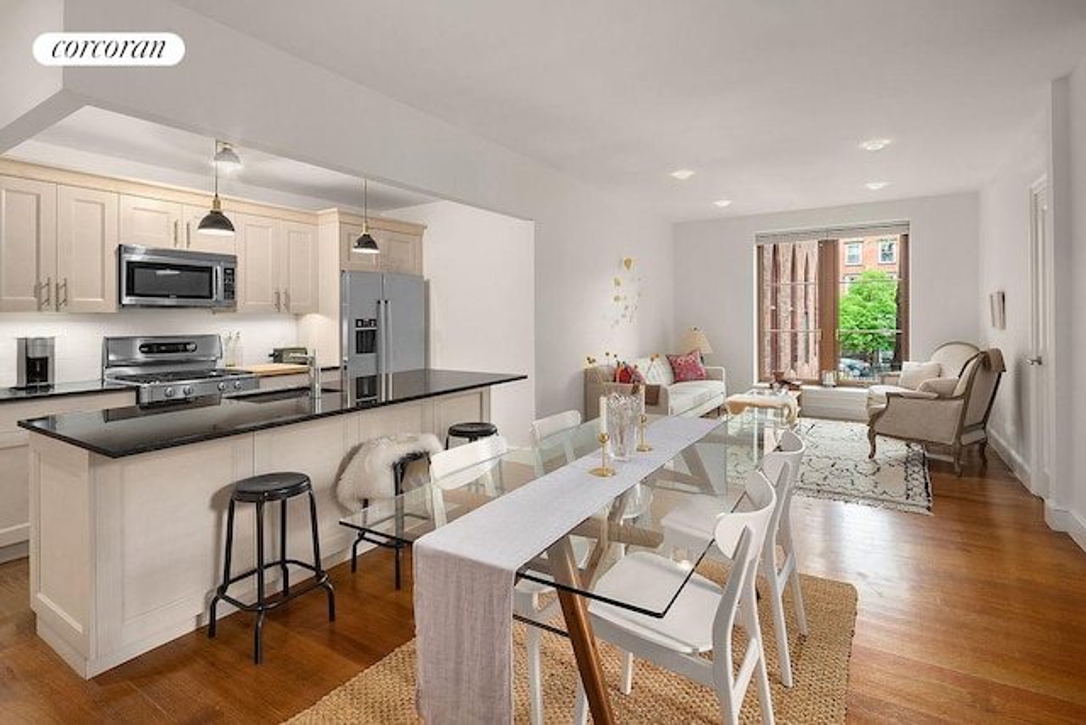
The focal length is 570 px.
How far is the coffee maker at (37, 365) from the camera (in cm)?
372.5
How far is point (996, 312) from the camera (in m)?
5.12
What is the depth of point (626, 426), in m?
2.13
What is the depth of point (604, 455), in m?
2.04
